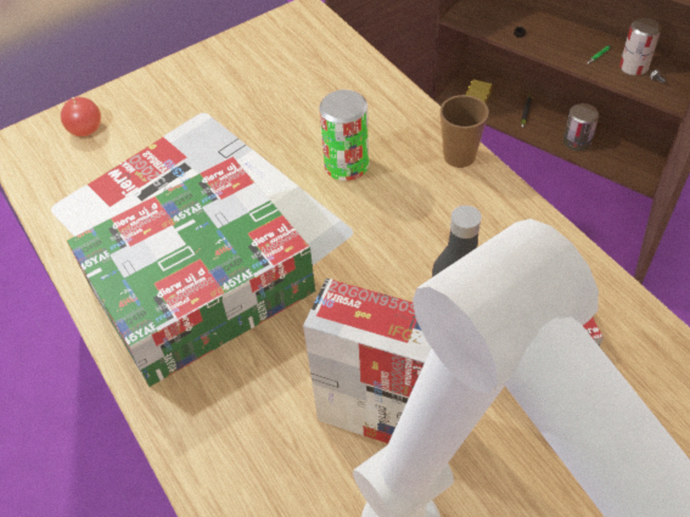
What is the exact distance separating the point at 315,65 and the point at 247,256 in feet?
1.586

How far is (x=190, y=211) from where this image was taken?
1.028 meters

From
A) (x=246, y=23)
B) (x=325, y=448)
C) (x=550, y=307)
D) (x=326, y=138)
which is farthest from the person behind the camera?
(x=246, y=23)

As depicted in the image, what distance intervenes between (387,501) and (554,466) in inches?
10.96

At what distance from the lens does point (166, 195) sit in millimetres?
1047

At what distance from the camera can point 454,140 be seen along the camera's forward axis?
1.136 metres

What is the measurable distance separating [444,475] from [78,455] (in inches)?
48.76

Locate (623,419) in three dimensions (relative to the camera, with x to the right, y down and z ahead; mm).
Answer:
(129, 74, 382)

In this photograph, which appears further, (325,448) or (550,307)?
(325,448)

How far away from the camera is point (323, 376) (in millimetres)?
855

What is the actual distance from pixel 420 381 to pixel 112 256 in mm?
579

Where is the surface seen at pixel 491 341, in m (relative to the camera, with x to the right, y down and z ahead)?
(0.068, 0.038, 0.380)

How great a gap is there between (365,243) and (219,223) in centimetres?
20.9

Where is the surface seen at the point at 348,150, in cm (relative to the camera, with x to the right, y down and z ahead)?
(0.5, -15.0, 112.4)

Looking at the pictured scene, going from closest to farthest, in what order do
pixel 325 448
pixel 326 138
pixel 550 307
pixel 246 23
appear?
pixel 550 307
pixel 325 448
pixel 326 138
pixel 246 23

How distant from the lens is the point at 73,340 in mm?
1925

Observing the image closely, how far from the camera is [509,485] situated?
2.936ft

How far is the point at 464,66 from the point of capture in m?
2.429

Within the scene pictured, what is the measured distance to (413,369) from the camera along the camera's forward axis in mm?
774

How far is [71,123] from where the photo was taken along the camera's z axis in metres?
1.221

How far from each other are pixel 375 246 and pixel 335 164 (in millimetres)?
137

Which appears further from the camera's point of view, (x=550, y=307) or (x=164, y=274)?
(x=164, y=274)
